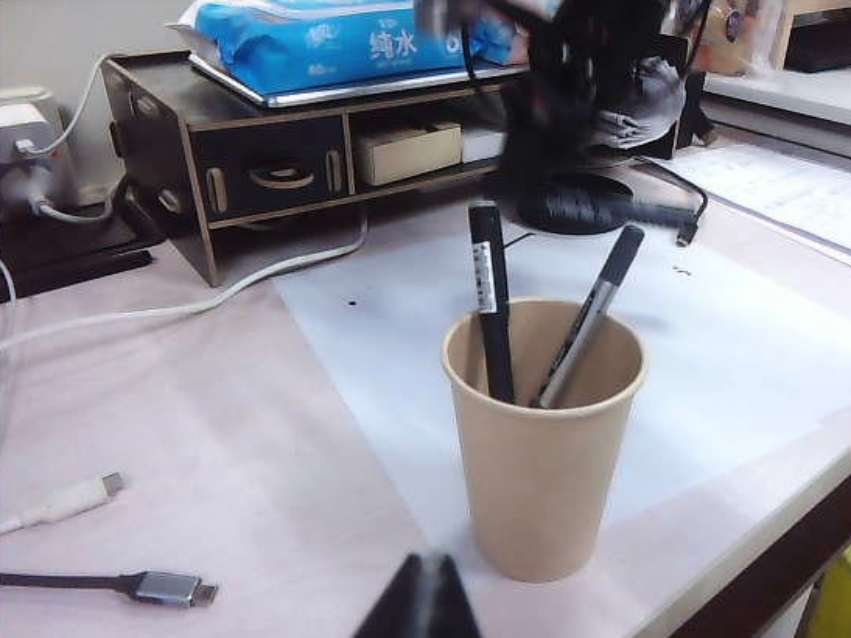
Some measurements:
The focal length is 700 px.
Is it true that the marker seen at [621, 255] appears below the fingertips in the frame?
no
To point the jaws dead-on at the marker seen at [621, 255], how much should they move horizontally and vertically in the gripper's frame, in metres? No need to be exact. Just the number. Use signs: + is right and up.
[0.05, -0.04]
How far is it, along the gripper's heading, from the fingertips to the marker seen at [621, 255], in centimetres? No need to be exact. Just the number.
18
